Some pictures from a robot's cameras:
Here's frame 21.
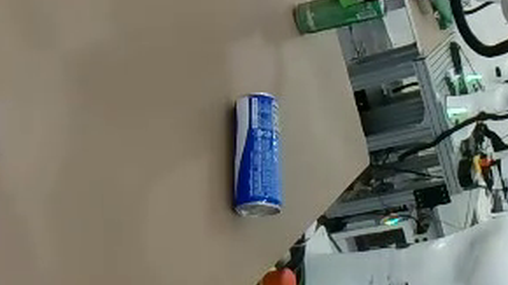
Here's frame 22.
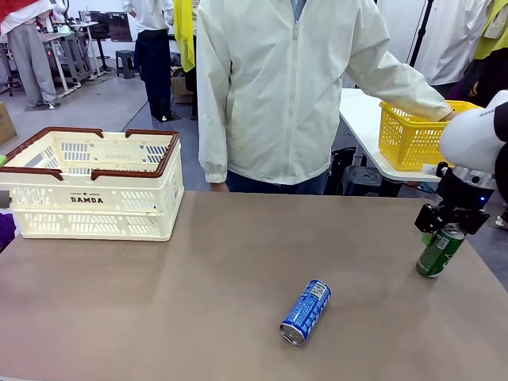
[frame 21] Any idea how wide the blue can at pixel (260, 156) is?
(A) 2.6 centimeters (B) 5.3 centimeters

B

